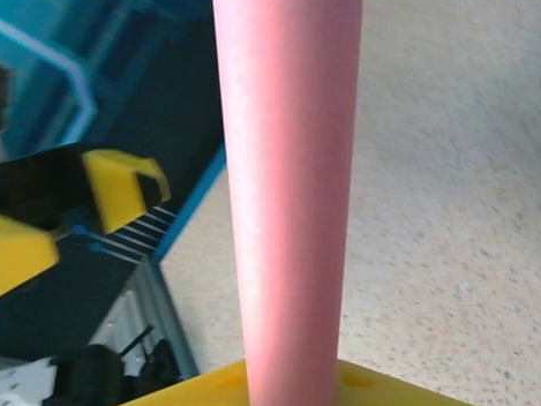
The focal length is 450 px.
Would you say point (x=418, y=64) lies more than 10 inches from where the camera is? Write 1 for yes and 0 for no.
1

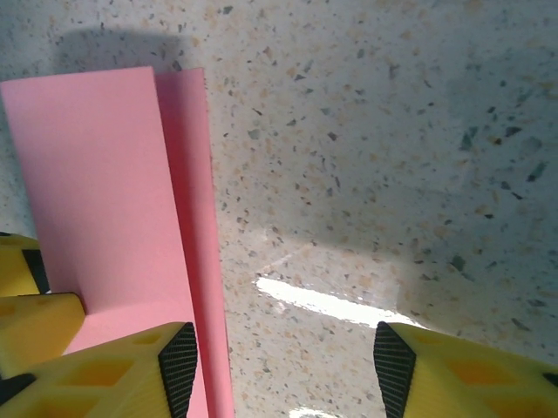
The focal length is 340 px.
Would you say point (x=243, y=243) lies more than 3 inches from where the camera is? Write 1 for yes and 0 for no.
1

